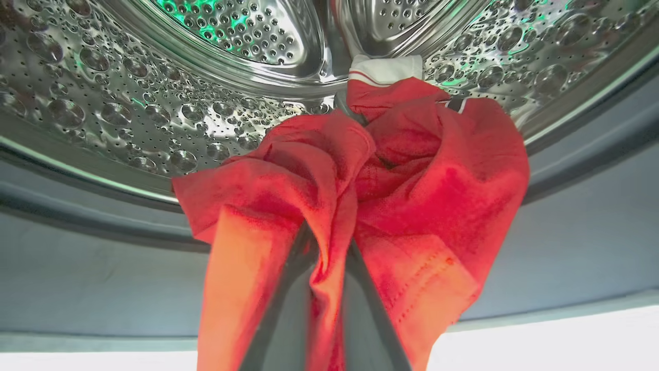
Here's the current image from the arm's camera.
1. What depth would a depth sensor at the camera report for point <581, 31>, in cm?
Around 22.3 centimetres
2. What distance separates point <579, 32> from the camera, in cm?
Around 22.5 centimetres
